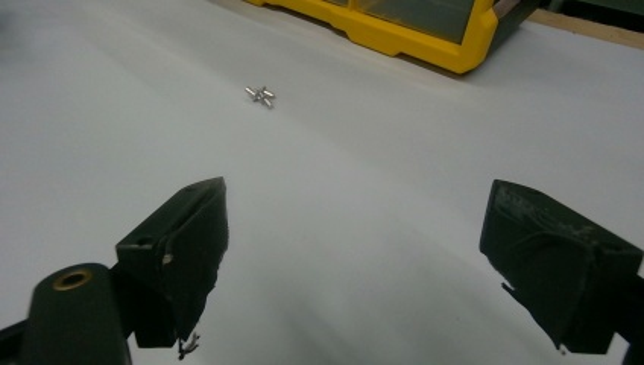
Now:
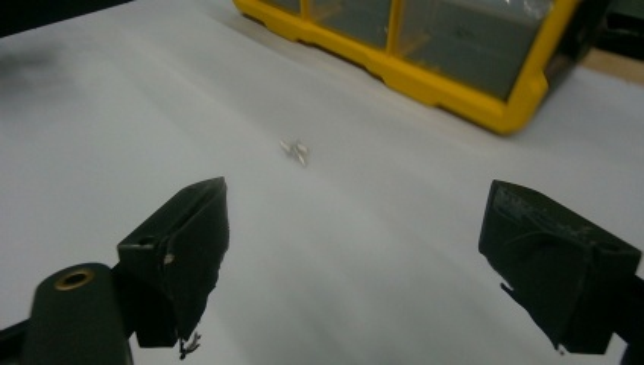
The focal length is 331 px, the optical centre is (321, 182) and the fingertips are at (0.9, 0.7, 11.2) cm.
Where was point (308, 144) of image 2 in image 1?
[275, 90]
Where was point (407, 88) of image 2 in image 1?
[370, 40]
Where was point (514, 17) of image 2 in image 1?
out of view
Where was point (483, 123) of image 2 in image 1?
[442, 66]
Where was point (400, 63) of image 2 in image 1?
[362, 15]
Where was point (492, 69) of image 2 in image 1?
[448, 17]
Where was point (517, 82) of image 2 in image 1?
[468, 22]
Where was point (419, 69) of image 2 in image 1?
[381, 20]
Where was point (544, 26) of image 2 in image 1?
out of view
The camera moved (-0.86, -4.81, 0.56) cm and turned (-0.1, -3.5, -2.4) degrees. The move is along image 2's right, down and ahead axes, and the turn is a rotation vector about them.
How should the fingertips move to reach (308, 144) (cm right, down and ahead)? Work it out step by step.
Match in image 1: (275, 90)
Lens distortion: small
Corrected for the turn = (275, 90) rotated by (0.1, 3.5, 2.4) degrees = (299, 89)
Parallax in y = 89 − 144 = -55 px
Pixels from centre = 89 − 182 = -93 px
Depth = (focal length × move down − pixels from centre × move ahead) / parallax = (331 × (-4.81) − (-93) × 0.56) / (-55) = (-1592.11 − (-52.08)) / (-55) = -1540.03 / (-55) = 28.0 cm
Right of the camera = (x − centre x) × depth / focal length = (308 − 321) × 28.0 / 331 = -1.1 cm
Down from the camera = (y − centre y) × depth / focal length = (144 − 182) × 28.0 / 331 = -3.2 cm
From the fingertips = (right, down, depth) − fingertips = (-1.1, -3.2, 28.0) − (0.9, 0.7, 11.2) = (-2.0, -3.9, 16.8) cm
If I closed now, would that point be between the fingertips? no
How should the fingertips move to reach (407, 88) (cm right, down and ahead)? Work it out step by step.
Match in image 1: (370, 40)
Lens distortion: small
Corrected for the turn = (370, 40) rotated by (0.1, 3.5, 2.4) degrees = (397, 40)
Parallax in y = 40 − 88 = -48 px
Pixels from centre = 40 − 182 = -142 px
Depth = (focal length × move down − pixels from centre × move ahead) / parallax = (331 × (-4.81) − (-142) × 0.56) / (-48) = (-1592.11 − (-79.52)) / (-48) = -1512.59 / (-48) = 31.5 cm
Right of the camera = (x − centre x) × depth / focal length = (407 − 321) × 31.5 / 331 = 8.2 cm
Down from the camera = (y − centre y) × depth / focal length = (88 − 182) × 31.5 / 331 = -8.9 cm
From the fingertips = (right, down, depth) − fingertips = (8.2, -8.9, 31.5) − (0.9, 0.7, 11.2) = (7.3, -9.6, 20.3) cm
If I closed now, would that point be between the fingertips? no
